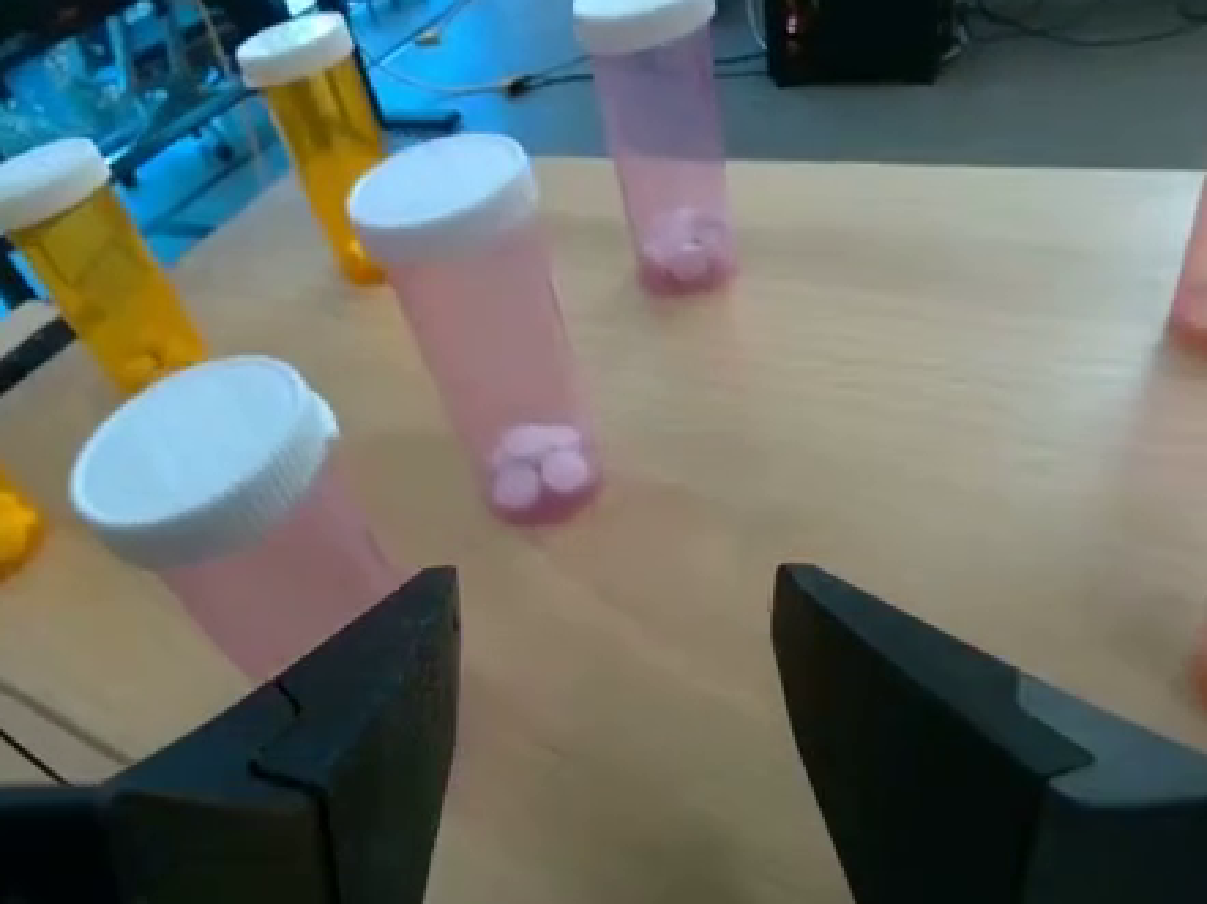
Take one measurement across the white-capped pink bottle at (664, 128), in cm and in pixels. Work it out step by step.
Actual size ≈ 2.3 cm
Opposite edges: (606, 134), (718, 124)
Size in the image = √((718 − 606)² + (134 − 124)²) = 112 px
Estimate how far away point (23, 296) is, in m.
2.192
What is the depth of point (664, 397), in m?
0.172
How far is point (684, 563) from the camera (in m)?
0.142
